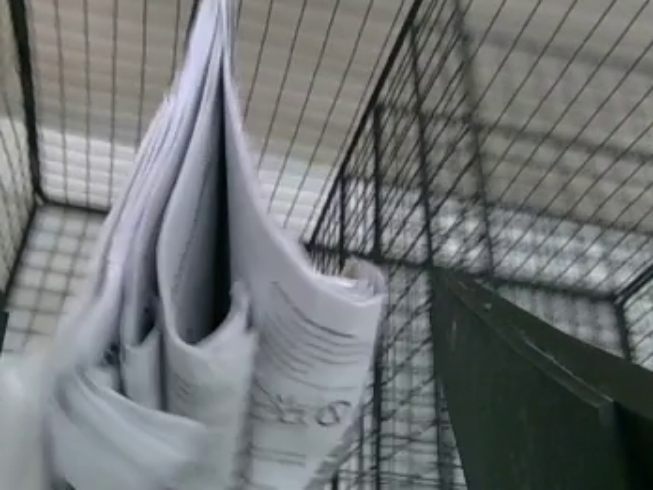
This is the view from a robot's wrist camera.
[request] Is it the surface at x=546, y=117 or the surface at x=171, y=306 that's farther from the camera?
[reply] the surface at x=546, y=117
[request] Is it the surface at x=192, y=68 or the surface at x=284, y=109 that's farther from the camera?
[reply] the surface at x=284, y=109
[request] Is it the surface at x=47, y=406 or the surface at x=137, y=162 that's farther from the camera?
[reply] the surface at x=137, y=162
